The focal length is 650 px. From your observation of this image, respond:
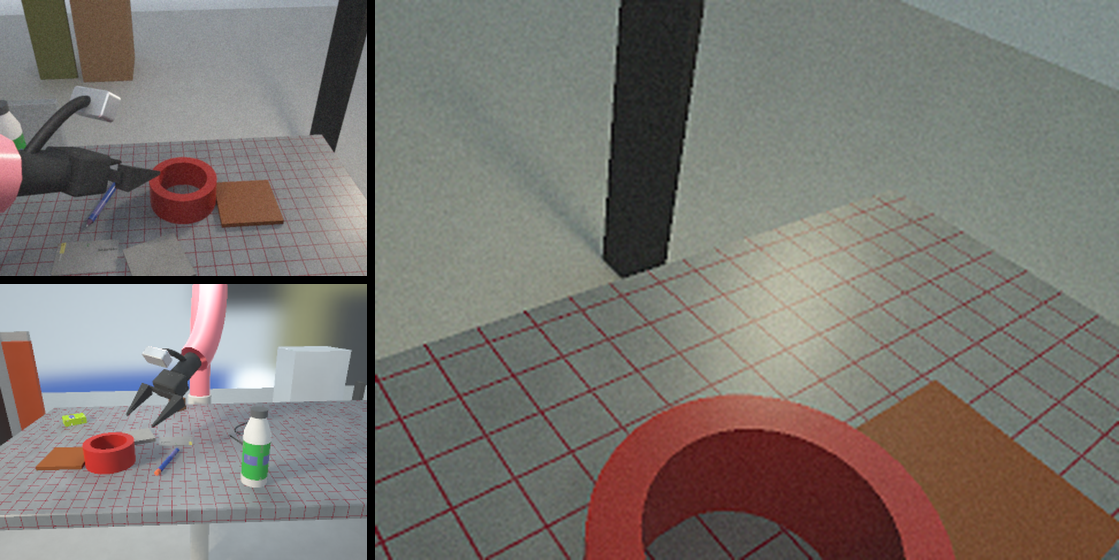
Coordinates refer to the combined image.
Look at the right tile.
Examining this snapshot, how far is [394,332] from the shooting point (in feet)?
4.823

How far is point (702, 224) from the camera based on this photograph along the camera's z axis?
6.996ft

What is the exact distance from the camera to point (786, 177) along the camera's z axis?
251.1 cm

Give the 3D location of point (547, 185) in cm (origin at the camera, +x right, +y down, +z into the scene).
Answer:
(-66.4, -30.6, 213.5)

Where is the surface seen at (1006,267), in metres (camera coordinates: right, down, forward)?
(0.160, -0.005, 0.425)

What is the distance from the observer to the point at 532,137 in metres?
2.384

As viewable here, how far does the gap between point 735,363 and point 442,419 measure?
13.1 centimetres

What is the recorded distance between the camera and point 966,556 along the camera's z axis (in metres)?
0.234

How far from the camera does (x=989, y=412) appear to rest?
1.024ft

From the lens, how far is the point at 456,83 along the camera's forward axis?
2.623m

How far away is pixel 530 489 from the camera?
22.5cm

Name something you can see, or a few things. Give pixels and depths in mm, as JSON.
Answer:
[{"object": "tile", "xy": [994, 520], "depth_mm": 250}]
